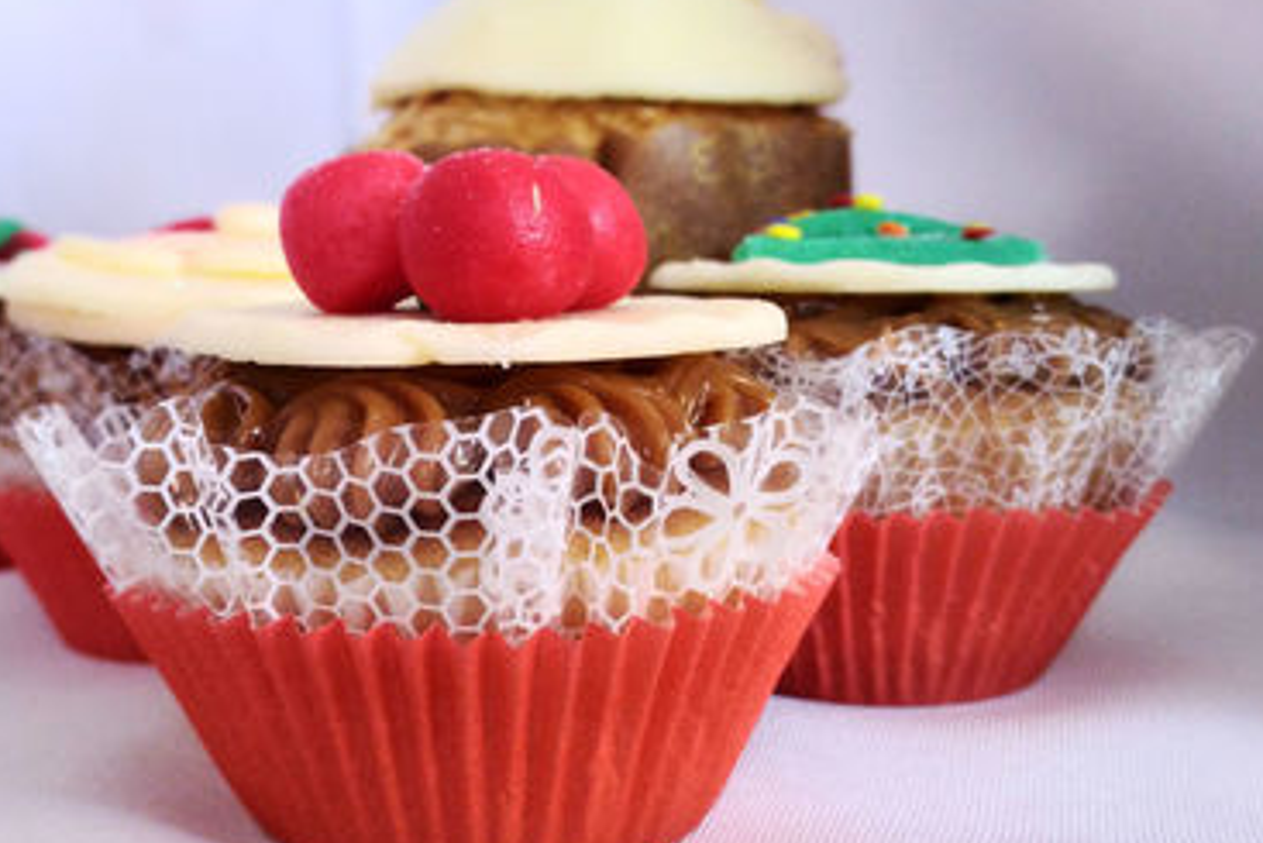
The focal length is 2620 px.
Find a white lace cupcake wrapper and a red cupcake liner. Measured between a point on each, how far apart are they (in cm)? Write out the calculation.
White lace cupcake wrapper: at (459, 517), depth ≈ 24.1 cm
Red cupcake liner: at (476, 731), depth ≈ 24.7 cm
Difference in the image plane ≈ 2.0 cm
Depth difference = 24.7 - 24.1 = 0.6 cm
Straight-line distance = √(difference in the image plane² + depth difference²) = √(2.0² + 0.6²) = 2.1 cm
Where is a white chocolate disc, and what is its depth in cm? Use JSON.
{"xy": [476, 338], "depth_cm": 24.5}
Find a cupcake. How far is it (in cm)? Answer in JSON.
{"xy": [462, 531], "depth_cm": 24.2}
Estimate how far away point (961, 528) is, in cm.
29.5
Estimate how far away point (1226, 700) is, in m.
0.301
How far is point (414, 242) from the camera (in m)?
0.252
